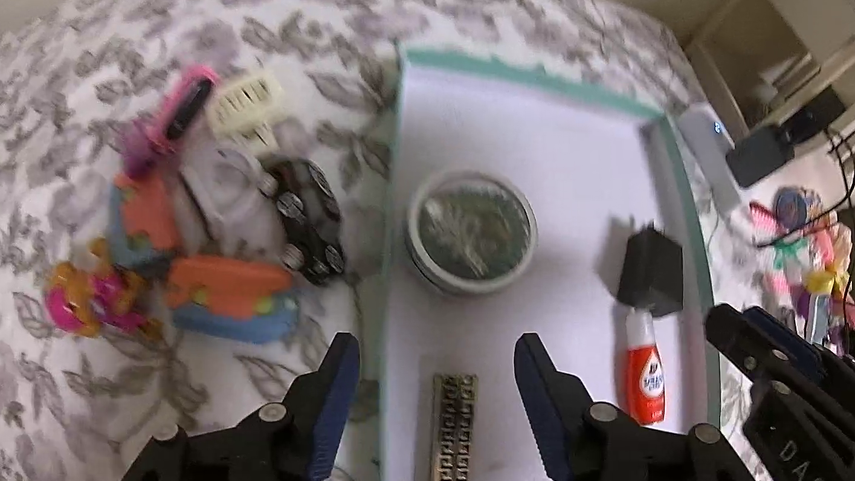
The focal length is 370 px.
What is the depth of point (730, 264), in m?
0.27
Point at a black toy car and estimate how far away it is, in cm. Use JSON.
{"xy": [306, 204], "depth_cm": 17.7}
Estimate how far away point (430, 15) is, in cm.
28.6
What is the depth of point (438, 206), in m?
0.19
